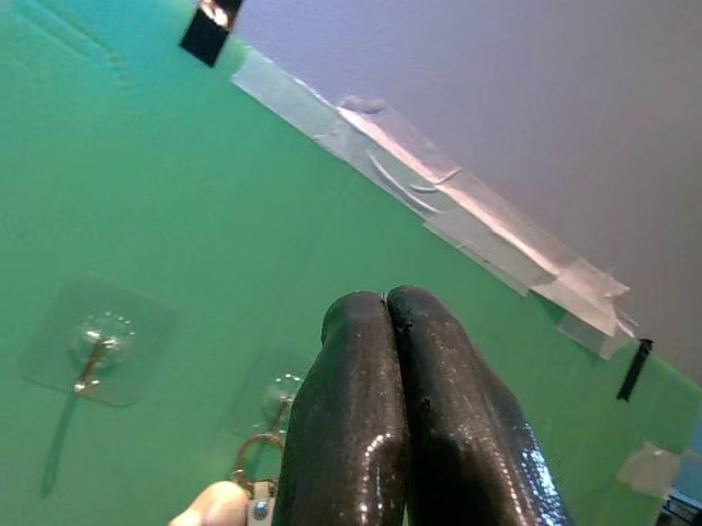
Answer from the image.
**Question:** Using depth, how far is the spot at pixel [291, 468] from the spot at pixel [368, 18]? Report lengths in inches. Round it.
**Answer:** 10 inches

**Question:** Is the spot at pixel [399, 331] further back in the scene than the spot at pixel [368, 18]? Write 1 for yes and 0 for no.
**Answer:** 0

**Question:** What's the depth of the spot at pixel [432, 19] in this frame? Report lengths in inches. Round it.
**Answer:** 11 inches

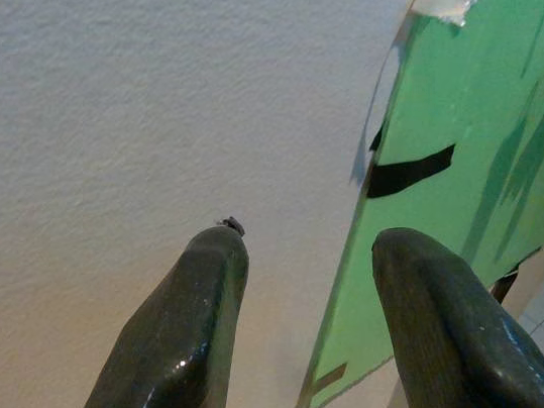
**Question:** Using depth, how far is the spot at pixel [431, 343] from the spot at pixel [155, 326]? Report lengths in inches. Round it.
**Answer:** 2 inches

**Question:** Is the spot at pixel [287, 378] further back in the scene than the spot at pixel [431, 343]? Write 1 for yes and 0 for no.
**Answer:** 1

**Question:** What's the depth of the spot at pixel [512, 215] in this frame? Report lengths in inches. Round it.
**Answer:** 14 inches

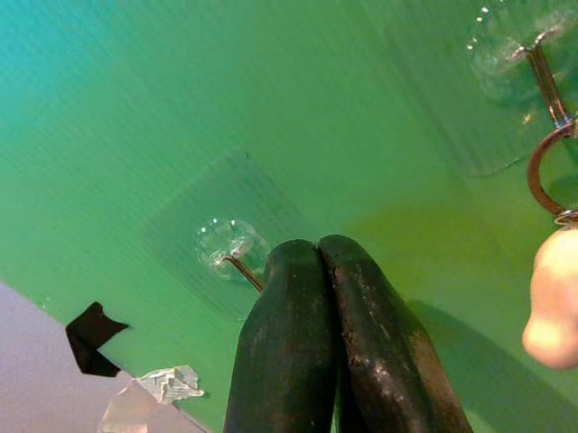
**Question:** Using depth, how far is the spot at pixel [200, 386] from the spot at pixel [147, 65]? Report lengths in inches. Round it.
**Answer:** 6 inches

**Question:** Is the spot at pixel [200, 386] further back in the scene than the spot at pixel [297, 198]? Write 1 for yes and 0 for no.
**Answer:** 1

**Question:** What's the depth of the spot at pixel [147, 65] in this frame? Report lengths in inches. Round it.
**Answer:** 4 inches

